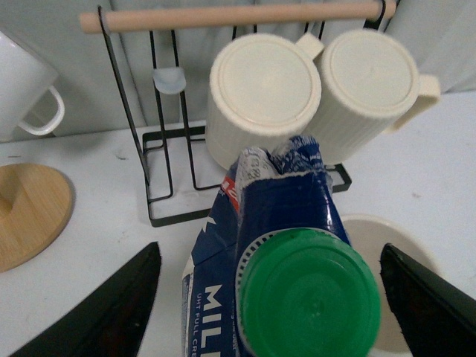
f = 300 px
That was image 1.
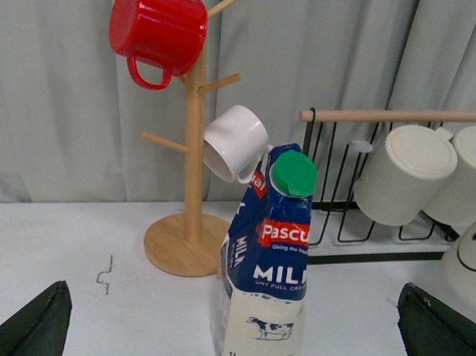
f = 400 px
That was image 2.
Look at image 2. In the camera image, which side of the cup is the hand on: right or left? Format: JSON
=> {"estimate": "right"}
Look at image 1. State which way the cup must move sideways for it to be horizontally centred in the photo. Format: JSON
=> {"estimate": "left"}
